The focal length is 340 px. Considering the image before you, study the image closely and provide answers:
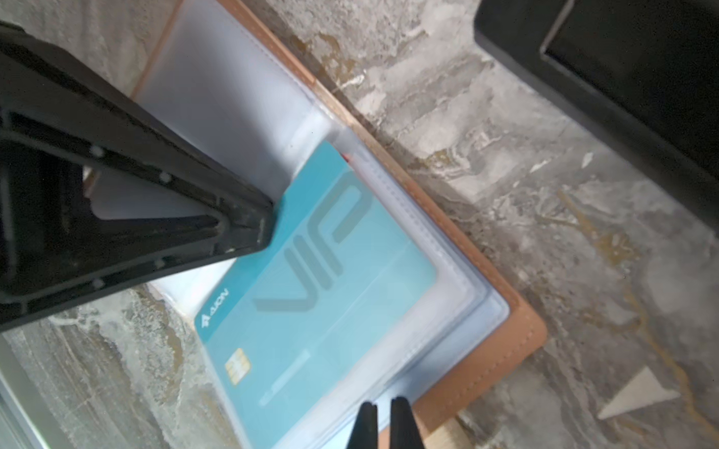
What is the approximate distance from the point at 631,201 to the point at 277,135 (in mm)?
108

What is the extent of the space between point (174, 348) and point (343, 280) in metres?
0.10

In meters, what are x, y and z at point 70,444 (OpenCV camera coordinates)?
(-0.151, 0.109, 0.190)

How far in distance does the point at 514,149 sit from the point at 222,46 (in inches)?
4.15

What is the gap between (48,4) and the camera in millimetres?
168

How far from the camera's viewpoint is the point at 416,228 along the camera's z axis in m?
0.10

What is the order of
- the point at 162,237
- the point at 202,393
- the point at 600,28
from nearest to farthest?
1. the point at 600,28
2. the point at 162,237
3. the point at 202,393

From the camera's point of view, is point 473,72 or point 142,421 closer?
point 473,72

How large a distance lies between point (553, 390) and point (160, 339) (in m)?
0.16

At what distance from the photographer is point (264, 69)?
120 millimetres

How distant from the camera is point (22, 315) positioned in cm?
9.3

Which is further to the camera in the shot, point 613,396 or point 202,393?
point 202,393

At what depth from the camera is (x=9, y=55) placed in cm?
9.2

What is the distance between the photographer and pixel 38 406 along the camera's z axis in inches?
7.82

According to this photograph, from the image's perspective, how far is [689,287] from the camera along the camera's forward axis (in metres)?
0.08

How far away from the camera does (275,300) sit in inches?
4.54

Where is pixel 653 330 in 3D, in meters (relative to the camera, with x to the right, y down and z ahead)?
(0.079, 0.027, 0.086)

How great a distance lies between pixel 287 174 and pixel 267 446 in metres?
0.09

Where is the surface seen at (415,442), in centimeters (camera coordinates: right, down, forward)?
(1.2, 4.5, 7.5)

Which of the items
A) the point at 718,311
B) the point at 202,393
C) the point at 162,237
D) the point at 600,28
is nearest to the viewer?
the point at 600,28

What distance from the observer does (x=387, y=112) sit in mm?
110

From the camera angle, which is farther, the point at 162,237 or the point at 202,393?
the point at 202,393

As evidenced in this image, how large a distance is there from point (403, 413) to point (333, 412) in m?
0.03
